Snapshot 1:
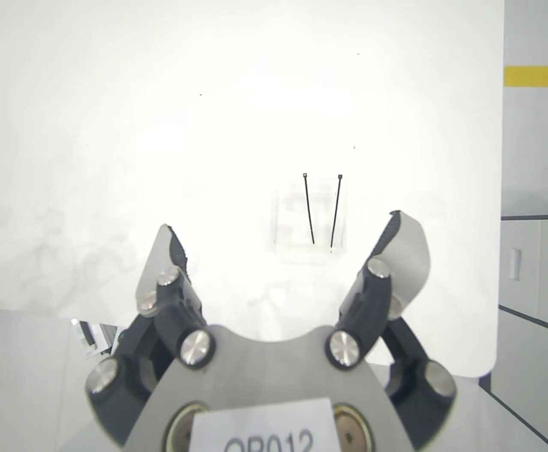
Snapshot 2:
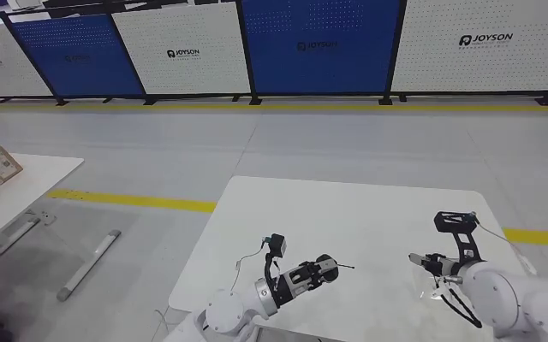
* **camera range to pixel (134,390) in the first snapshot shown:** 6.1 cm
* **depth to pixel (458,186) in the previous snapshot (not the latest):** 26.8 cm
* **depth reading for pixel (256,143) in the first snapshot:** 28.7 cm
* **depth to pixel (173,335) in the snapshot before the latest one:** 6.7 cm
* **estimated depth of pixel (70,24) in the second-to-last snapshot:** 29.6 cm
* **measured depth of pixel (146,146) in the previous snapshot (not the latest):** 29.3 cm
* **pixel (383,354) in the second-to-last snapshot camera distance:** 23.6 cm
